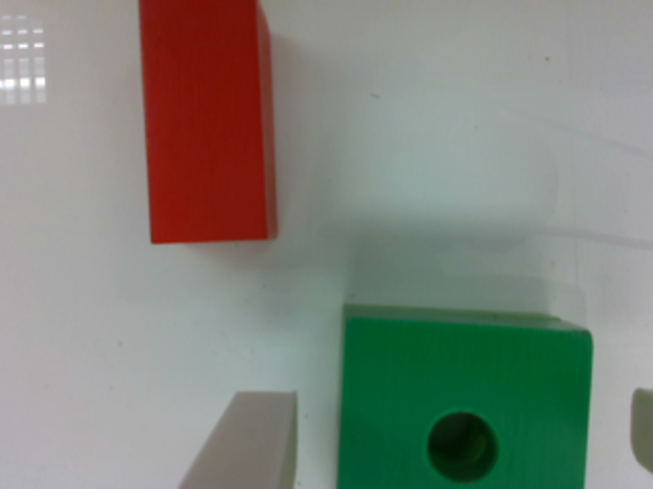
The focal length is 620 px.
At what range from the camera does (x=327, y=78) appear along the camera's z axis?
0.178 m

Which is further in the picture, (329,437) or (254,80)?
(329,437)

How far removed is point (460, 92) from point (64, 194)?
0.116m

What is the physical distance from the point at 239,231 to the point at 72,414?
80 mm

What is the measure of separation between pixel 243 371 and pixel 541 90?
4.60 inches

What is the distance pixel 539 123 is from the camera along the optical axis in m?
0.178

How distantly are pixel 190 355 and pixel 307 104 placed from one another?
0.261 feet

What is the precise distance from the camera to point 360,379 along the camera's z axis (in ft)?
0.506

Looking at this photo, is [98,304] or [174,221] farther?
[98,304]

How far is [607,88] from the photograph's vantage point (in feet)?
0.583

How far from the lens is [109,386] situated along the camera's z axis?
182mm

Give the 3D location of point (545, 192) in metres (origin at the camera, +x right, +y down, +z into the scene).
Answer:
(0.062, -0.014, 0.179)

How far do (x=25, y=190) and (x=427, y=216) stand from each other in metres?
0.115

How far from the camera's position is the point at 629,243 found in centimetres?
17.9

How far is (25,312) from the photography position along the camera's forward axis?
0.593 feet

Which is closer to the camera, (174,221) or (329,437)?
(174,221)

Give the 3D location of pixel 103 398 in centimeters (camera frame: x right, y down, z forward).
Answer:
(-6.5, 4.5, 18.2)

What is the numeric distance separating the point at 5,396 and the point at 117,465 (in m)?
0.038

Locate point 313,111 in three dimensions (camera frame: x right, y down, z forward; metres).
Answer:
(-0.004, -0.038, 0.178)

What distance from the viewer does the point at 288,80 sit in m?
0.178

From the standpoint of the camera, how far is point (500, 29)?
17.7 cm
